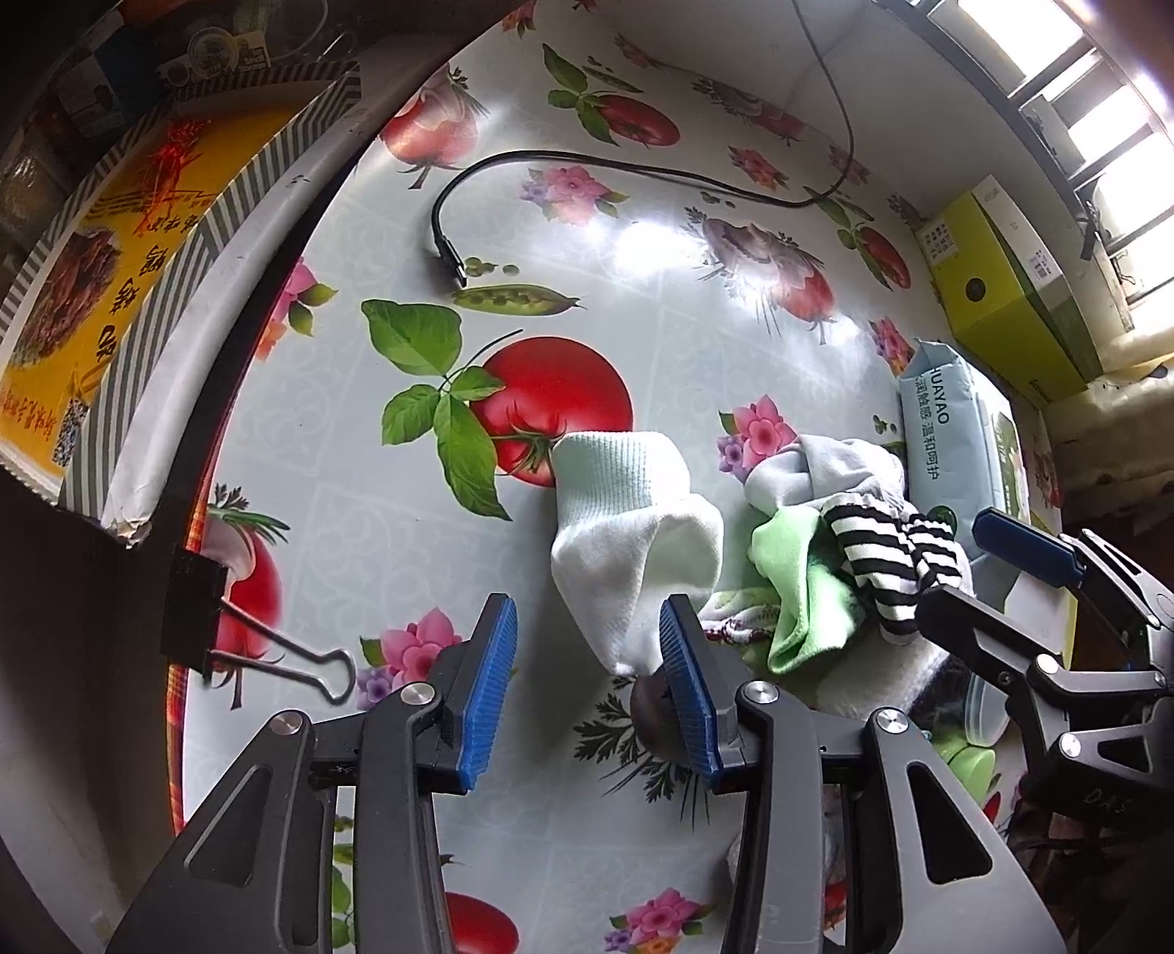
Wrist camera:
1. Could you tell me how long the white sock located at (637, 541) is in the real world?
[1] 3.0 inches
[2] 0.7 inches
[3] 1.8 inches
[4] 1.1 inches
1
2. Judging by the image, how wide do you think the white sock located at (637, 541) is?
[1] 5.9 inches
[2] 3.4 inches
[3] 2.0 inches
3
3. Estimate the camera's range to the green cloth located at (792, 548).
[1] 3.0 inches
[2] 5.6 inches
2
